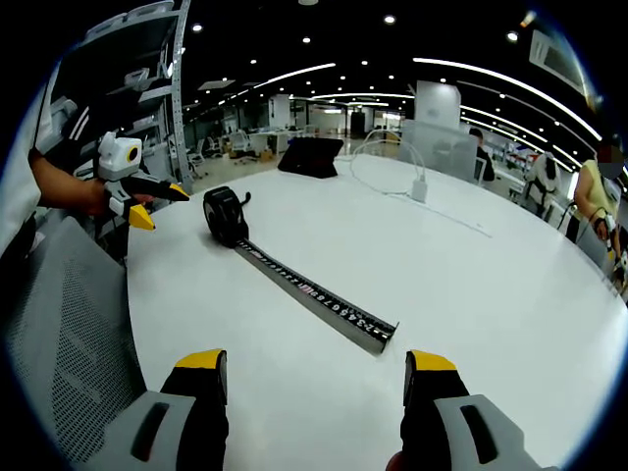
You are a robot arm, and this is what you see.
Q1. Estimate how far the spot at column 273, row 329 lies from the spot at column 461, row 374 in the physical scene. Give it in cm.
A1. 19.1 cm

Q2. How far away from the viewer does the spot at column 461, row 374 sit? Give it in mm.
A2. 134 mm

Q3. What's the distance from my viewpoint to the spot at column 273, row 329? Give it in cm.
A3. 18.8 cm

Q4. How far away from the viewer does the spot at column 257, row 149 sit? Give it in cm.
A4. 441.8 cm

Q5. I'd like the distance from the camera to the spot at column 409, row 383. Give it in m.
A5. 0.068 m

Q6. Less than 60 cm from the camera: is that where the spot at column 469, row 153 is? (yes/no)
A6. No

